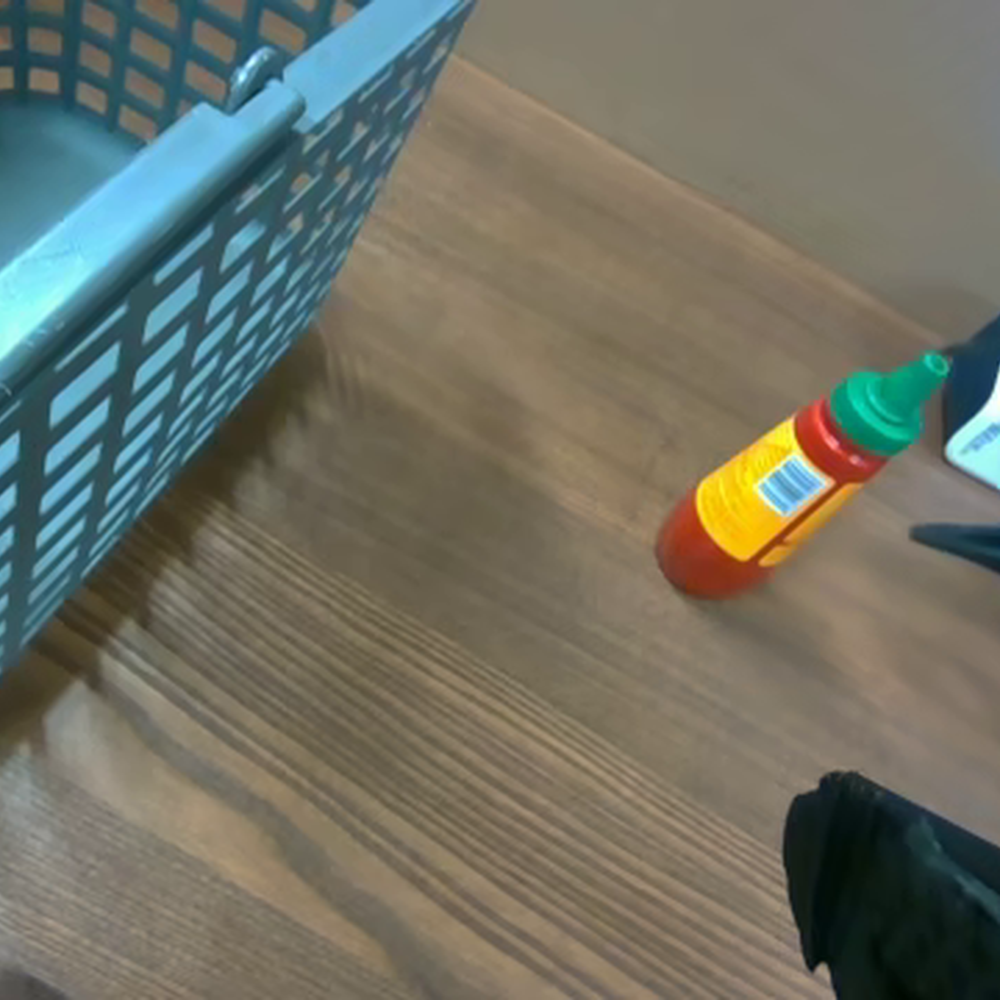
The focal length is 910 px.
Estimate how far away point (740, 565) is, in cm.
47.7
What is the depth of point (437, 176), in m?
0.655
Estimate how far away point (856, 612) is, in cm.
54.8
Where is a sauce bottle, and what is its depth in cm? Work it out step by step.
Location: (773, 495)
Edges: (773, 431), (840, 506)
Apparent size = √((840 - 773)² + (506 - 431)²) = 101 px
Real size ≈ 4.7 cm
Depth = focal length × real size / apparent size = 910 × 4.7 / 101 = 42.3 cm
